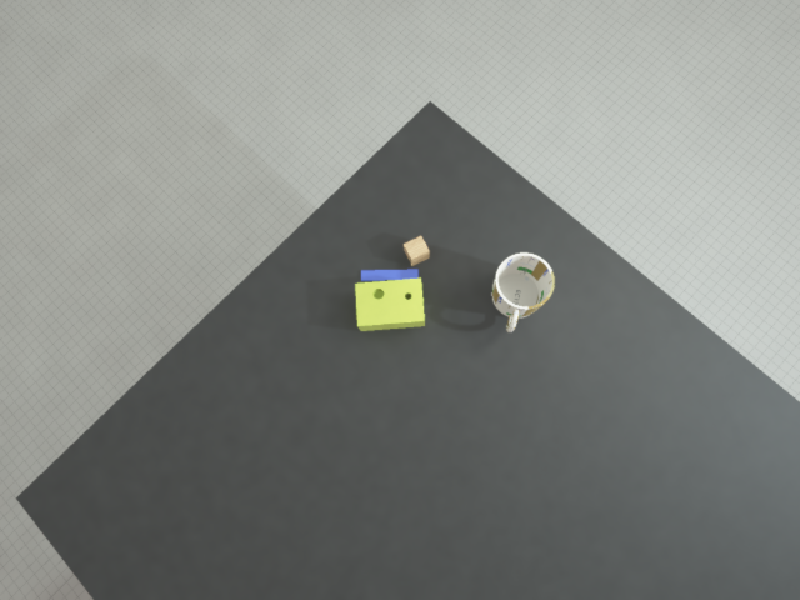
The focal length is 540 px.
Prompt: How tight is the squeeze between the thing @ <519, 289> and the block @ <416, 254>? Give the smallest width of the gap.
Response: about 12.2 cm

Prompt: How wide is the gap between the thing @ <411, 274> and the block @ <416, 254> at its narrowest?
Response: about 0.7 cm

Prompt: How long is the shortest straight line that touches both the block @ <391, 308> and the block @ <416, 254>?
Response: about 3.6 cm

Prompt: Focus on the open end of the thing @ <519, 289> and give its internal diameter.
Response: about 8.4 cm

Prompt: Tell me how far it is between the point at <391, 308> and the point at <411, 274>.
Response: about 8.9 cm

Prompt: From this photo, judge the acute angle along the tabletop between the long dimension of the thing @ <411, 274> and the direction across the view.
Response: about 0°

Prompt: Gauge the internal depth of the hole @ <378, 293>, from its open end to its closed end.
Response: about 1.6 cm

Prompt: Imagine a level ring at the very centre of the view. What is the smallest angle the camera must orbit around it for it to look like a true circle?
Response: about 14°

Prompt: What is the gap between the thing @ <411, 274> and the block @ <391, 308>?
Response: about 1.0 cm

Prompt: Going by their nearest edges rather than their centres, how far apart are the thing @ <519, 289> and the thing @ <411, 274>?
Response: about 13.1 cm

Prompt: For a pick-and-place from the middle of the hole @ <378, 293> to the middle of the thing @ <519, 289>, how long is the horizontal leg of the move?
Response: about 23.7 cm

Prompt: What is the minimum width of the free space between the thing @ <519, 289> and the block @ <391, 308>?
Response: about 11.8 cm

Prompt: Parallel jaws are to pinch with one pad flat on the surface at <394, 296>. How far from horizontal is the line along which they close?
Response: about 90°

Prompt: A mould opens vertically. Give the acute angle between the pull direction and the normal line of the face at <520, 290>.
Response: about 0°

